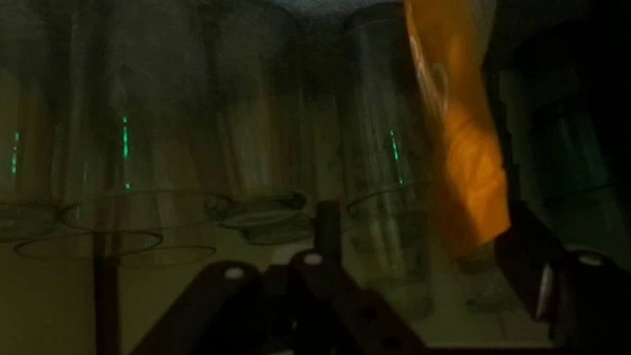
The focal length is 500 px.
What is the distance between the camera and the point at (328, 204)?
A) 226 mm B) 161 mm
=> B
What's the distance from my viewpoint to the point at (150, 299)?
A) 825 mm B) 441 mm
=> B
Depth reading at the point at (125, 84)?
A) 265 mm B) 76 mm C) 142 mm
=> A
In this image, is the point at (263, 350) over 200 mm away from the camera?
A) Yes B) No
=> B
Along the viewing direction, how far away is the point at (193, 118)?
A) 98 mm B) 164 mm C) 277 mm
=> C
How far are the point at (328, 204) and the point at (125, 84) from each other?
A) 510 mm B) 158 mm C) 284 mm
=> B
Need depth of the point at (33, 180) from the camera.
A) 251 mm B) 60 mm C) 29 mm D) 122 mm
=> A
